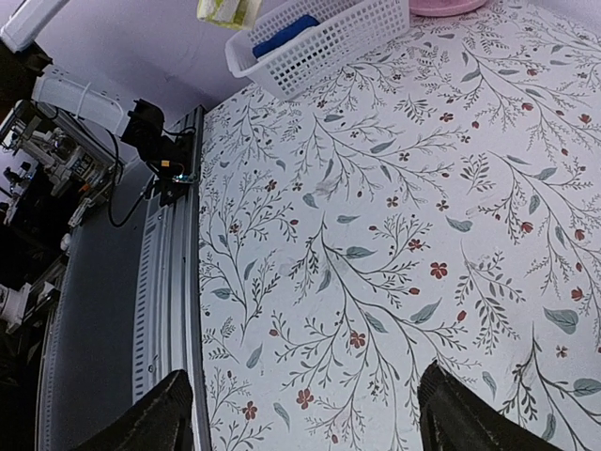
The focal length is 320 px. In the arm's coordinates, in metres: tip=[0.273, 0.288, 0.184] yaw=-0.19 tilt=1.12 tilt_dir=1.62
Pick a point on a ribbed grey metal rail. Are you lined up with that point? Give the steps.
Ribbed grey metal rail: at (169, 283)
Going straight down, the gripper lands at: (406, 401)
Gap right in the picture ≈ -0.309 m
Gap up in the picture ≈ 0.175 m
Picture right, in the arm's axes = (cos(yaw), sin(yaw)) = (cos(-0.19), sin(-0.19)) = (0.982, -0.189)
Picture up, in the arm's axes = (-sin(yaw), cos(yaw)) = (0.189, 0.982)
Move = gap right × picture right + gap up × picture up = -0.309 × (0.982, -0.189) + 0.175 × (0.189, 0.982) = (-0.270, 0.230) m
Goal = tip + move = (0.273, 0.288) + (-0.270, 0.230) = (0.003, 0.518) m
Length of the move = √((-0.270)² + 0.230²) = 0.355 m
Lined up (within 0.02 m)? 0.355 ≥ 0.02, so no
